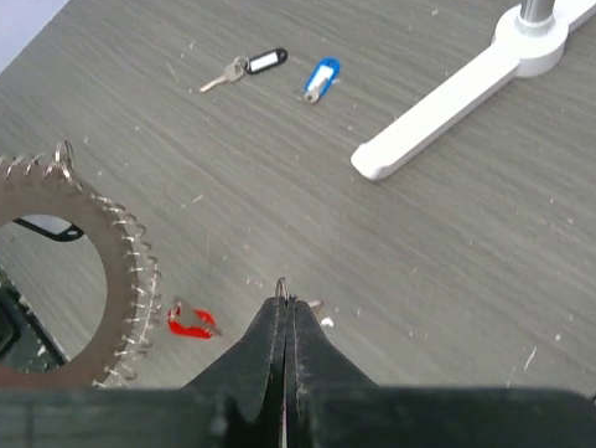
the surface at x=46, y=288 distance to camera	498 mm
the surface at x=115, y=184 depth	526 mm
larger camera distance the surface at x=579, y=99 or the surface at x=268, y=145	The surface at x=268, y=145
the surface at x=258, y=251 camera distance	442 mm
the surface at x=464, y=132 depth estimate	428 mm
distance the surface at x=46, y=288 to the surface at x=115, y=184	130 mm
